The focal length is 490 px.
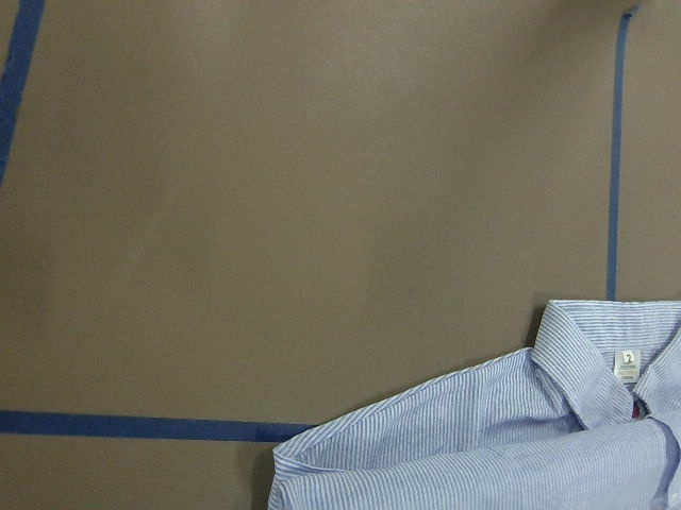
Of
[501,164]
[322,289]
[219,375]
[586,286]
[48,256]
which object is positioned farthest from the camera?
[586,286]

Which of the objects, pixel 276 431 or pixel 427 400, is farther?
pixel 427 400

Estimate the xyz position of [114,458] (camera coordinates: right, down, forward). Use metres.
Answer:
(-0.105, 0.093, 0.229)

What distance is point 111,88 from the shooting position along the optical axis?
0.796 feet

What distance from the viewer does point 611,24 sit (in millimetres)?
398

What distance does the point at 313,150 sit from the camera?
28.3cm

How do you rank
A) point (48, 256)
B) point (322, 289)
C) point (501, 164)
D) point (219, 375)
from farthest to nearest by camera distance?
point (501, 164) → point (322, 289) → point (219, 375) → point (48, 256)

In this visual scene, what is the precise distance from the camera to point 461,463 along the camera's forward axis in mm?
285

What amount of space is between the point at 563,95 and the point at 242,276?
27.7 cm

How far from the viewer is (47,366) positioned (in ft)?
0.727

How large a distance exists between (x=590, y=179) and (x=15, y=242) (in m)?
0.370

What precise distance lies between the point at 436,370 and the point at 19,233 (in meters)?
0.233

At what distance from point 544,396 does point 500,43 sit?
0.807ft

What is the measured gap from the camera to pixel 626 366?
36.8 centimetres

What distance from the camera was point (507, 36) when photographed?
351 mm

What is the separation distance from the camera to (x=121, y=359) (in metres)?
0.234

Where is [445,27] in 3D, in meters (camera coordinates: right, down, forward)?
(0.070, -0.154, 0.330)

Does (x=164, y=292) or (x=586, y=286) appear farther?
(x=586, y=286)

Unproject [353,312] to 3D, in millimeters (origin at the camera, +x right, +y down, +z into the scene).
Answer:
(7, 32, 284)

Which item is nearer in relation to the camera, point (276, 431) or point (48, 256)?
point (48, 256)

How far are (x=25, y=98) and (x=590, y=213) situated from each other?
36.3cm

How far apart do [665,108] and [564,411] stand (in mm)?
275

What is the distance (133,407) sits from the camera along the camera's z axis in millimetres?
234
